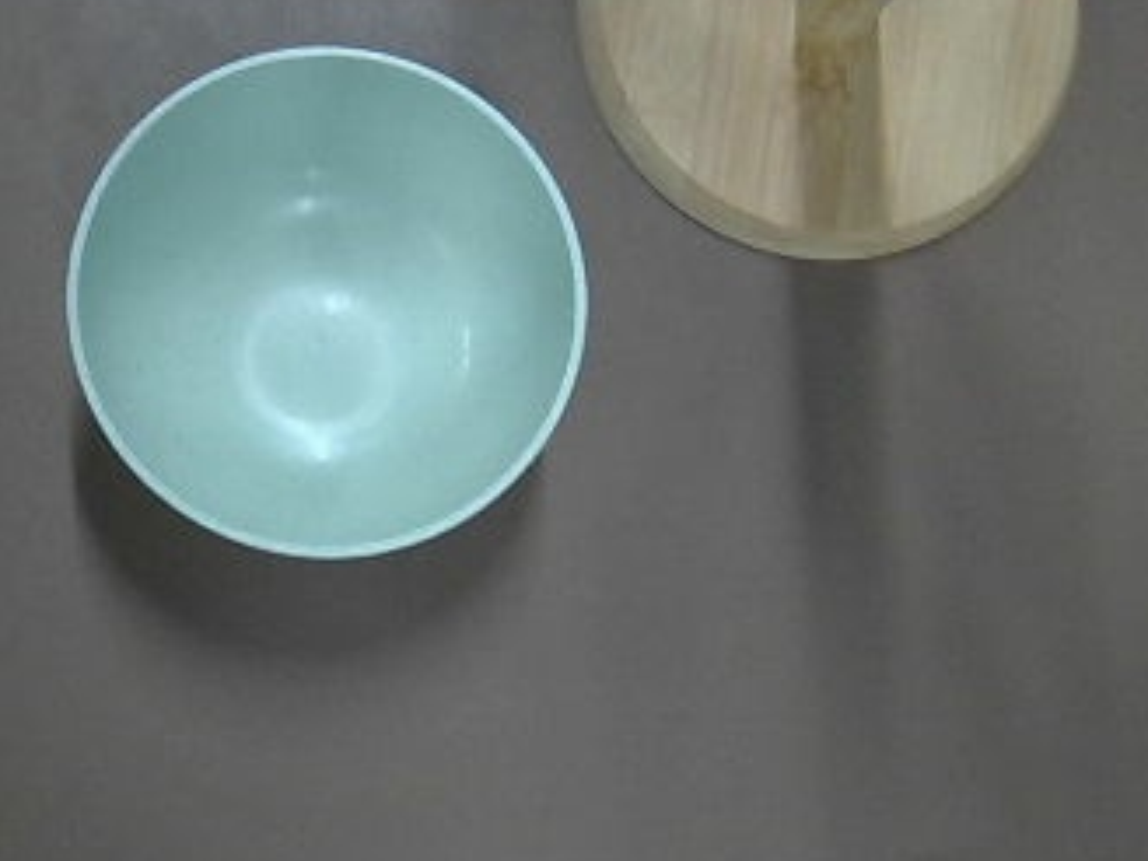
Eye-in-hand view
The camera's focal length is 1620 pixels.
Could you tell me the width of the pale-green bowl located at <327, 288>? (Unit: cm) approx. 13.3 centimeters
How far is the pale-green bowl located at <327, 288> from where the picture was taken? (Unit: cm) approx. 46.5 centimeters
